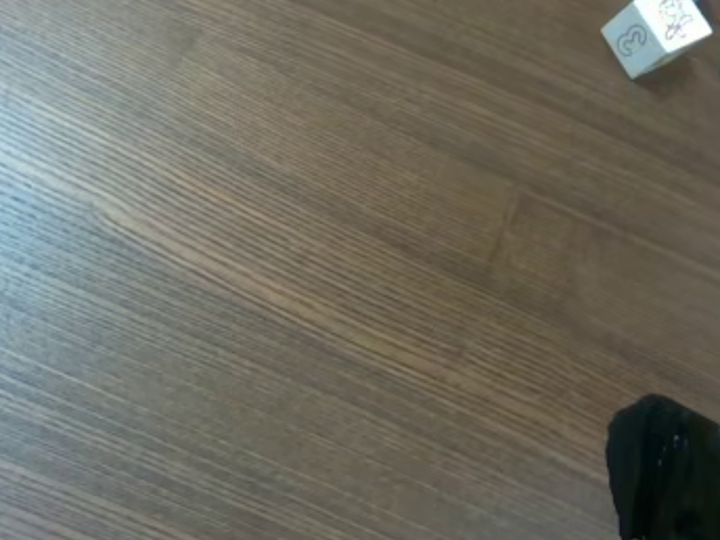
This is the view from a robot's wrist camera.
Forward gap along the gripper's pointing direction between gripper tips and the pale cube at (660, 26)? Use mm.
Something like 245 mm.
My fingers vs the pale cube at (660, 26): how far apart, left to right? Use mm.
My estimate is 167 mm right.
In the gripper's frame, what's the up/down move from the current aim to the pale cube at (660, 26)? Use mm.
Shift 4 mm up to line up.
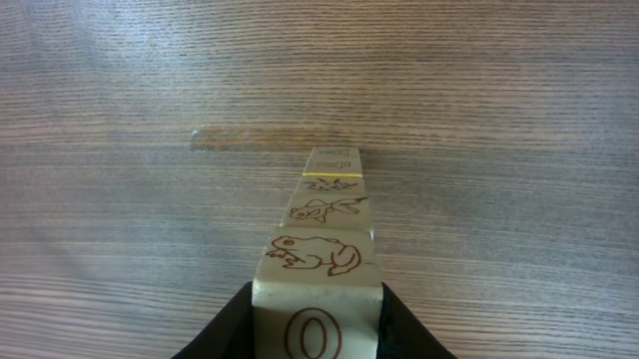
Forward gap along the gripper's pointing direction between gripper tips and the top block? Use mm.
Something like 96 mm.
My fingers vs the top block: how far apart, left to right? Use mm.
My estimate is 9 mm right.
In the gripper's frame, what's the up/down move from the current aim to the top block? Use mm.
Shift 5 mm up to line up.
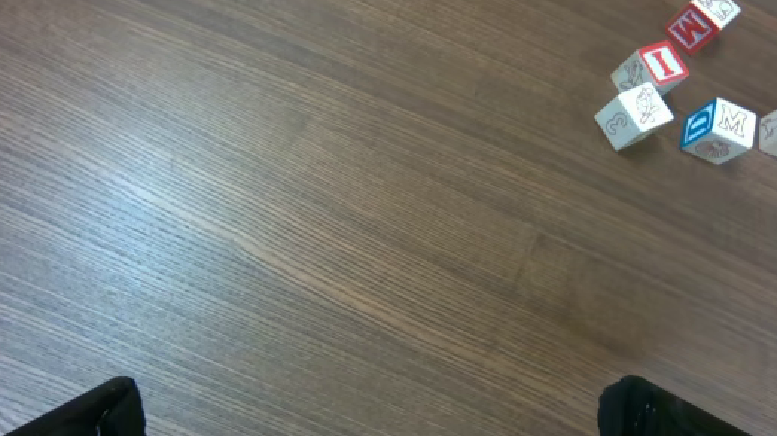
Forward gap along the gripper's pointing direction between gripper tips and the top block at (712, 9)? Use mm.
Something like 316 mm.
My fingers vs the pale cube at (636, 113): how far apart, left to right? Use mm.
My estimate is 166 mm right.
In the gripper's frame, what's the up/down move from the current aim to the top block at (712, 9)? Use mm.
Shift 65 mm up to line up.
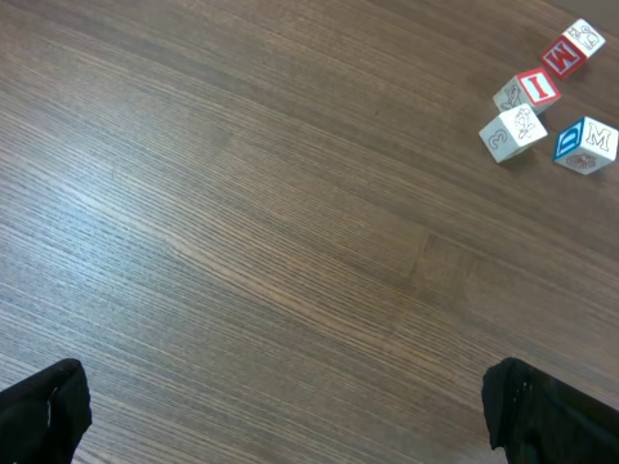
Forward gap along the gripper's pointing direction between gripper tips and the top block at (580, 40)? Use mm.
Something like 316 mm.
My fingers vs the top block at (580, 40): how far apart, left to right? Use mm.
My estimate is 242 mm right.
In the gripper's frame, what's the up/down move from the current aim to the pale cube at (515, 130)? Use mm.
Shift 4 mm up to line up.
